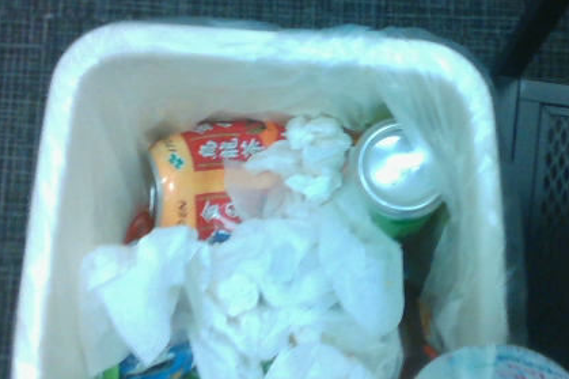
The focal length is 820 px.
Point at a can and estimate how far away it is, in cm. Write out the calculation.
Pixel: (391, 170)
Endpoints: (371, 126), (419, 227)
Size in the image = sqrt((419 - 371)**2 + (227 - 126)**2) = 112 px
Real size ~ 6.5 cm
Distance = focal length * real size / size in the image = 820 * 6.5 / 112 = 47.6 cm
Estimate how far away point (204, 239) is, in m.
0.501
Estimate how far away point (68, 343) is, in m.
0.403
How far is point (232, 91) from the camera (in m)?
0.446
